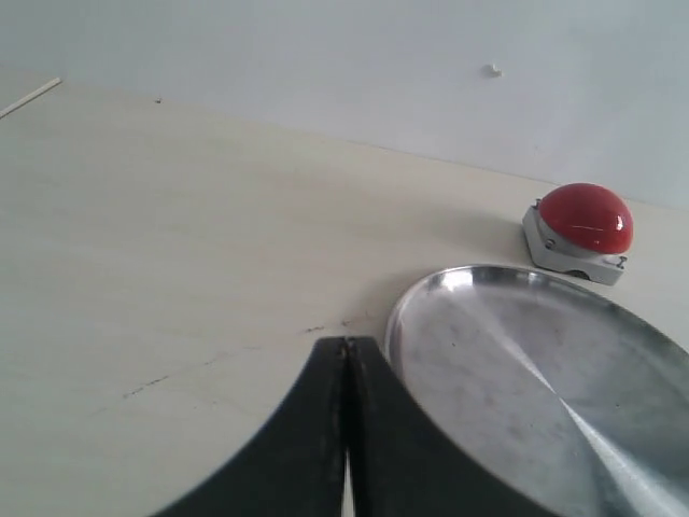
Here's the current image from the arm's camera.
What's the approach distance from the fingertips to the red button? roughly 37.4 centimetres
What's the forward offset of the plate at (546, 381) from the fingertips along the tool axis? roughly 22.4 centimetres
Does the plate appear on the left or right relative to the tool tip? right
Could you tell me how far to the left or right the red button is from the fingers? 22.5 centimetres to the right
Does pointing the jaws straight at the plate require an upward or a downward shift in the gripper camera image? down
